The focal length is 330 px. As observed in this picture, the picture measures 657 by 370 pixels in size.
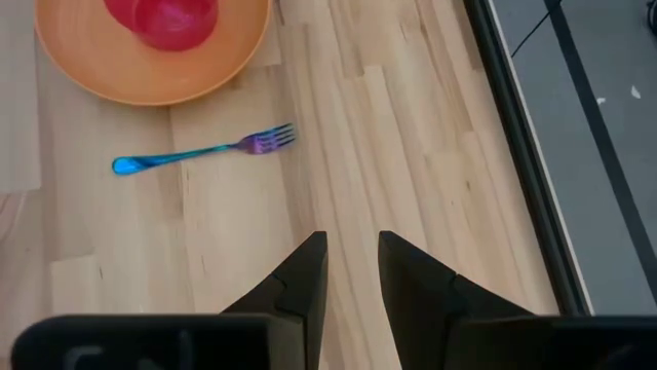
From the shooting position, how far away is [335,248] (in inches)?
14.16

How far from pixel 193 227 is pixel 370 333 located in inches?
8.45

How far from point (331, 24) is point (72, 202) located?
13.97 inches

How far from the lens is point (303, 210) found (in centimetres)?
36.5

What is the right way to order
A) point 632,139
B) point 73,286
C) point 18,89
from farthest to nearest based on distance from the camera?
point 632,139
point 18,89
point 73,286

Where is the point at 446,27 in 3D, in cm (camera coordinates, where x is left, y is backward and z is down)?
(-15.6, -42.9, -20.8)

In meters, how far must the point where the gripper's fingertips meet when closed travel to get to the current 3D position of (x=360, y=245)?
0.259

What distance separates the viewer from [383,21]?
422 mm

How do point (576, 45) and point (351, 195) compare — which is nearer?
point (351, 195)

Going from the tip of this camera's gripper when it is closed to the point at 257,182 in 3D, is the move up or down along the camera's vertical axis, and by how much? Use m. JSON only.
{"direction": "up", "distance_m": 0.025}

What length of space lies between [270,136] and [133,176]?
0.151 m

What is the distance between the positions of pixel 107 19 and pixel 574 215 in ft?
5.035

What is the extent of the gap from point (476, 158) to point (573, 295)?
0.589 ft

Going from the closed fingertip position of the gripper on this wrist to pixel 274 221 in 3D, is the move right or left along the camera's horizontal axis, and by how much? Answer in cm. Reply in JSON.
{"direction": "left", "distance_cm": 6.6}

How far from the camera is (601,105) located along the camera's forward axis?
4.557 ft

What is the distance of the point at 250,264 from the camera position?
348 mm

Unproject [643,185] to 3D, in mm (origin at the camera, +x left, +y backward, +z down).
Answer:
(-1278, -1332, -13)

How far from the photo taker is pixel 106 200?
0.347m

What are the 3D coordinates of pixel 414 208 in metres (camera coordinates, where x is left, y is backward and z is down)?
(-0.100, -0.377, 0.022)

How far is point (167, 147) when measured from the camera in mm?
364

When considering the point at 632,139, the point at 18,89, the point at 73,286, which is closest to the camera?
the point at 73,286

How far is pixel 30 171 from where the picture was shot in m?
0.346

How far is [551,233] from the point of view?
370 mm

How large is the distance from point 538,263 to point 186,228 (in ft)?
1.285

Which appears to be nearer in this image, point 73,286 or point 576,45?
point 73,286

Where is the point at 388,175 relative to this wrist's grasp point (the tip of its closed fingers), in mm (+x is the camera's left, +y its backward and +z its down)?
(-61, -273, -34)

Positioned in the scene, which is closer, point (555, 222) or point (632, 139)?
point (555, 222)
